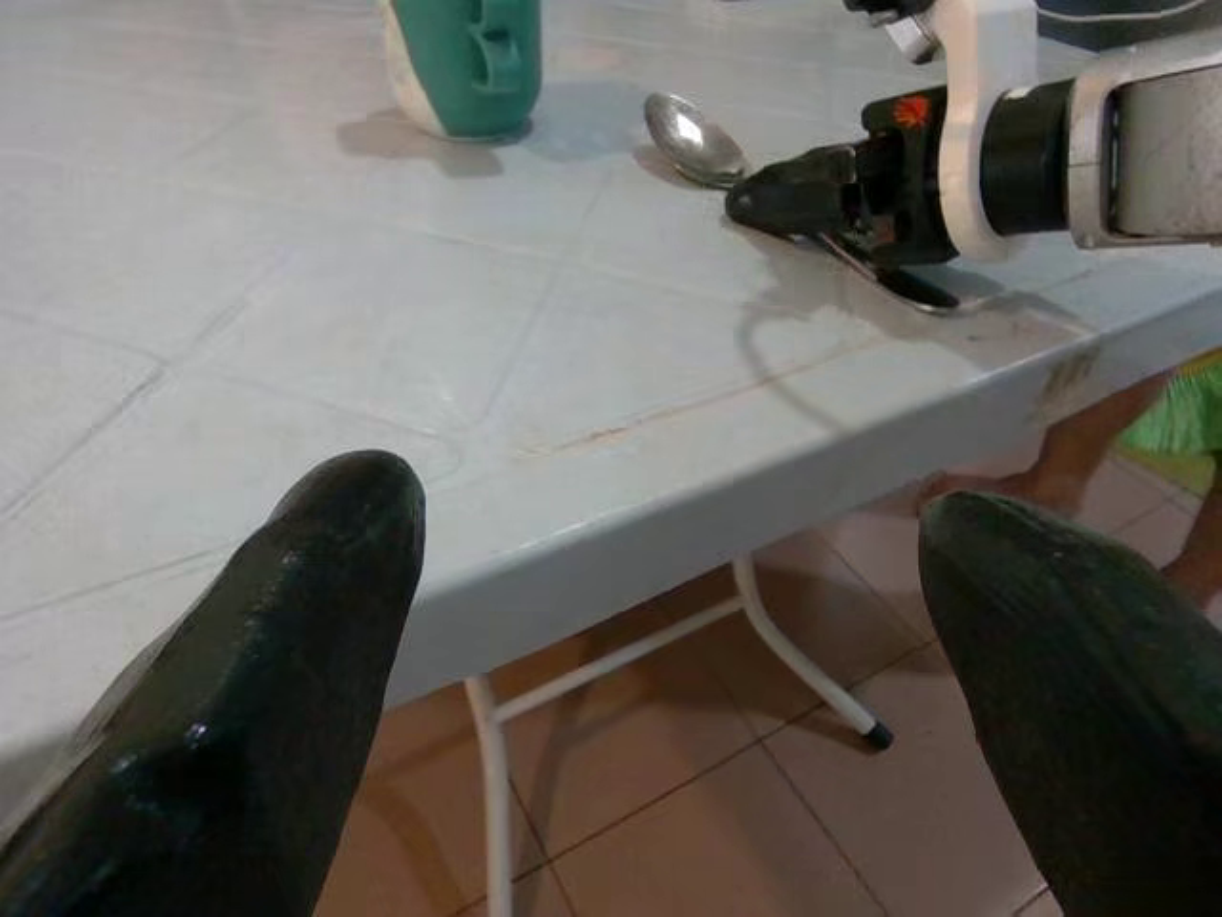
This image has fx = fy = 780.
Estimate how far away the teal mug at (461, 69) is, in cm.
37.2
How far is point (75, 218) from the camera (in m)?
0.326
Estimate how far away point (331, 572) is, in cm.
7.2
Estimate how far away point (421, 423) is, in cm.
22.4
